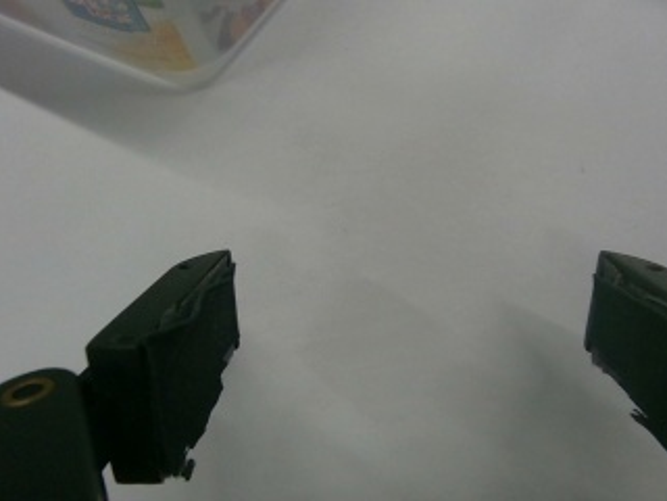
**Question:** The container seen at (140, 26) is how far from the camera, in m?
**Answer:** The depth is 0.145 m.

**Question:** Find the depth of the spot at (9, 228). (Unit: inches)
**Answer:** 6.1 in.

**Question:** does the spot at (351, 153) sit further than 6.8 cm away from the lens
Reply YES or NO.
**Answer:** YES.

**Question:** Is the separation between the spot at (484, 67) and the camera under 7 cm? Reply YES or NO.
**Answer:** NO.

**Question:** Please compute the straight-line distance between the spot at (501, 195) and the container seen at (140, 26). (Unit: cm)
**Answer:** Best guess: 12.4 cm.

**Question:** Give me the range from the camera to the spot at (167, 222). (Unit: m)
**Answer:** I'd estimate 0.148 m.

